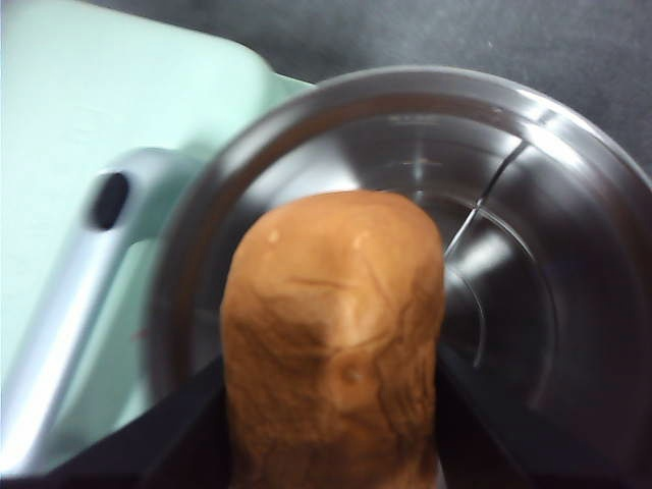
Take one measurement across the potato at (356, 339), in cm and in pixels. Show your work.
Actual span ≈ 4.4 cm
Edges: (221, 339), (437, 339)
Span in pixels = 437 − 221 = 216 px
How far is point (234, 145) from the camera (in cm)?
13.6
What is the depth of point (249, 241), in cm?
9.2
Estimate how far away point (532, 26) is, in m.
0.274
